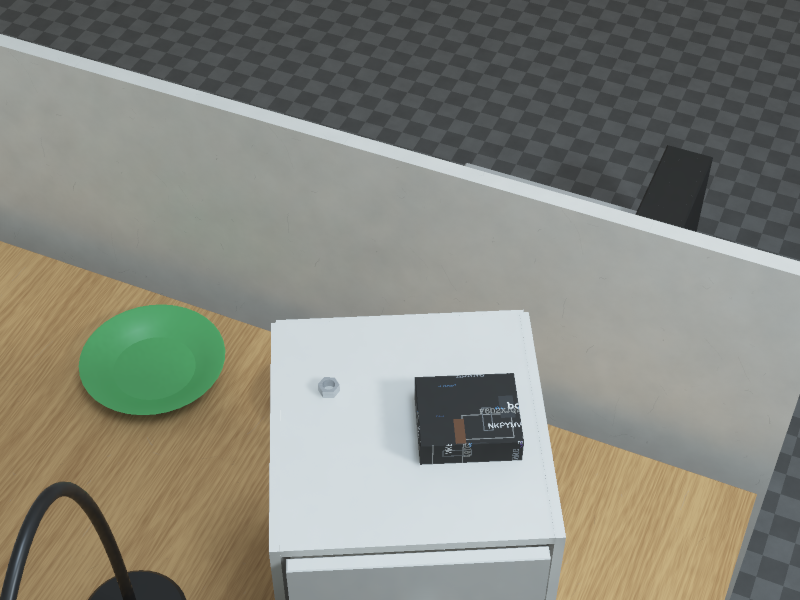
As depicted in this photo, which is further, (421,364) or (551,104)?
(551,104)

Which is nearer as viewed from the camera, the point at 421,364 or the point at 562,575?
the point at 421,364

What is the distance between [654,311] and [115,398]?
0.654m

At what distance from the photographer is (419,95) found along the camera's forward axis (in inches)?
140.50

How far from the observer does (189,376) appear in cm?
168.2

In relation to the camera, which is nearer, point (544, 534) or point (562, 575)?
point (544, 534)

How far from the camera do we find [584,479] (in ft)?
5.187

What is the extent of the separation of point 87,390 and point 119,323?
0.116m

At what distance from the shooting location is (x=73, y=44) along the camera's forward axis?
146.49 inches

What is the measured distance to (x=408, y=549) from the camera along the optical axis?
41.36 inches

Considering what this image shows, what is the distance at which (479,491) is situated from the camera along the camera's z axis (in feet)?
3.544

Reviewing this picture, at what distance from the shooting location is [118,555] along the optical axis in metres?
1.340

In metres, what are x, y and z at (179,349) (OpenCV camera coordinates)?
(-0.279, 0.063, 1.713)

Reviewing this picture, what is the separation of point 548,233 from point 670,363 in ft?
0.704

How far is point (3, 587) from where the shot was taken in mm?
1077

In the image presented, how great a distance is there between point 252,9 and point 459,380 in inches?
113.71

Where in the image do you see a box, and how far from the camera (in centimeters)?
[468, 419], 109.7 centimeters

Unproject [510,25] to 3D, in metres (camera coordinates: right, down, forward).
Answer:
(0.308, -0.766, 3.781)
